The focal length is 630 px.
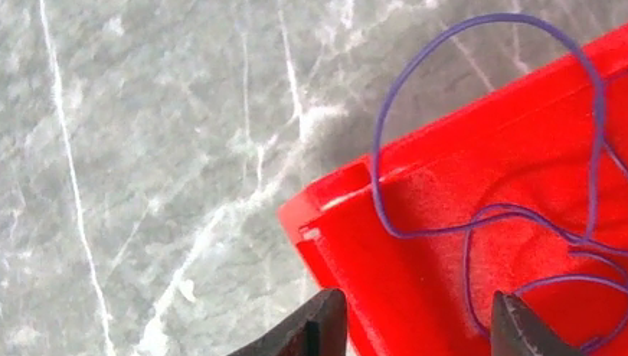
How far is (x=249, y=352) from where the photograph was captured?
0.350ft

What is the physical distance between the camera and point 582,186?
22.8cm

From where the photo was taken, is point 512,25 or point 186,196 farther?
point 186,196

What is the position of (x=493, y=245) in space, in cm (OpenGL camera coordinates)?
(7.3, -2.8, -24.7)

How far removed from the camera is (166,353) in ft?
1.054

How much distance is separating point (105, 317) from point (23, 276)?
4.9cm

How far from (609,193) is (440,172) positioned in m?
0.068

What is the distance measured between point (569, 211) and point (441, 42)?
83 millimetres

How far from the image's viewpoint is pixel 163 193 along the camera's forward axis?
0.305m

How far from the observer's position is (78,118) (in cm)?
31.5

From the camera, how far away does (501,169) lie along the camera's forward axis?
0.786 ft

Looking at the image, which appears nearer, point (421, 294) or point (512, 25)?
point (512, 25)

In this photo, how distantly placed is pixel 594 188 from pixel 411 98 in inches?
3.17

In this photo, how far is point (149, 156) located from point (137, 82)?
0.033 m

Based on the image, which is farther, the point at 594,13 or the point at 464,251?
the point at 464,251

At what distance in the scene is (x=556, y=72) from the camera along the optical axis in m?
0.156

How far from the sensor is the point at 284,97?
27.3 centimetres

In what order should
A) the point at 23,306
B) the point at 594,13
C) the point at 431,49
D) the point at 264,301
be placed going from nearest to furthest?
the point at 594,13 → the point at 431,49 → the point at 264,301 → the point at 23,306

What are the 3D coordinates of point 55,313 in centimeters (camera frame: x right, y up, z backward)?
(-12.8, -6.9, -34.3)

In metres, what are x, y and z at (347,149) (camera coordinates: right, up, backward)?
(0.015, 0.012, -0.266)

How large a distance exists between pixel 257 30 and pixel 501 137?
0.110 meters

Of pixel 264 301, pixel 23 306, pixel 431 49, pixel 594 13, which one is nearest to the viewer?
pixel 594 13

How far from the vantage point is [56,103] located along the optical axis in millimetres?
318
